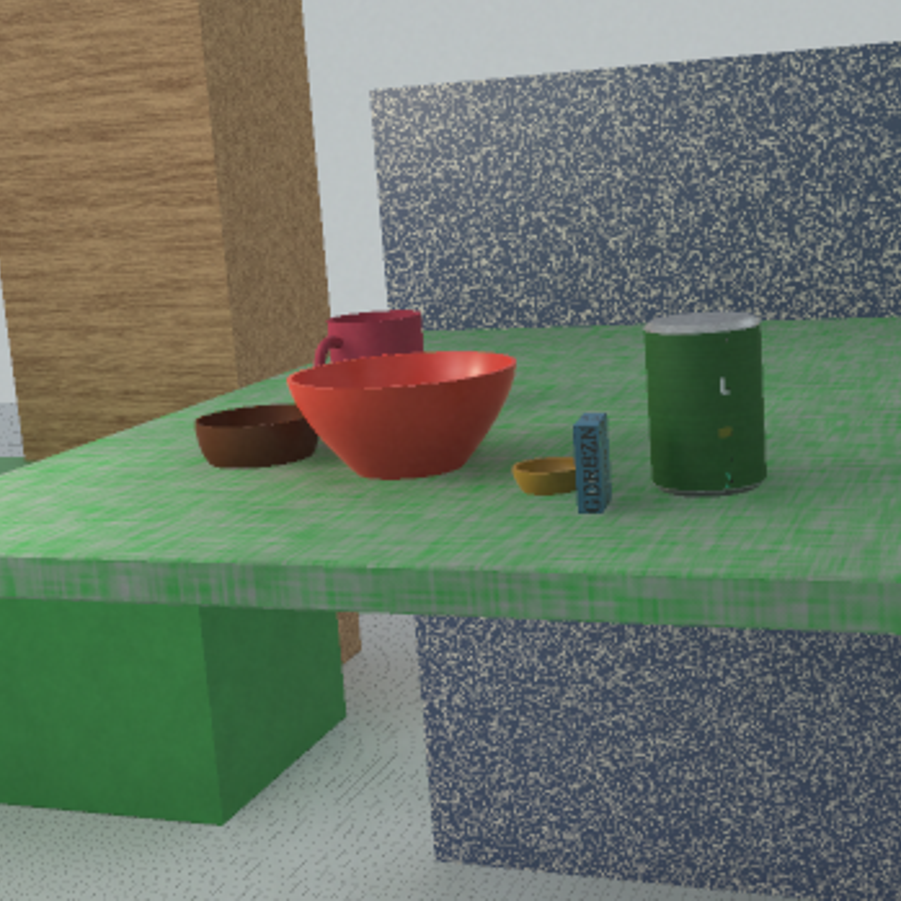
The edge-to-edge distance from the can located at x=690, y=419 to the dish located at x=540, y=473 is 0.04 metres.
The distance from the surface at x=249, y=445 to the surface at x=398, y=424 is 0.16 metres.
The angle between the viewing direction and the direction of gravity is 79°.
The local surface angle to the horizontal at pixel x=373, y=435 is 58°.
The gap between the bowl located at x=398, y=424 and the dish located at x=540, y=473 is 0.05 metres.
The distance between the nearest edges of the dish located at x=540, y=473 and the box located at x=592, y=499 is 0.02 metres.
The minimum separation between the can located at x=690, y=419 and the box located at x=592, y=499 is 0.03 metres.
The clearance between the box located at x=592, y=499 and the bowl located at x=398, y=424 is 0.10 metres.
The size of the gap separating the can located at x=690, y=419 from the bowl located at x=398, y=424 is 0.12 metres.
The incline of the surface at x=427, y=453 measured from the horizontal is 52°.
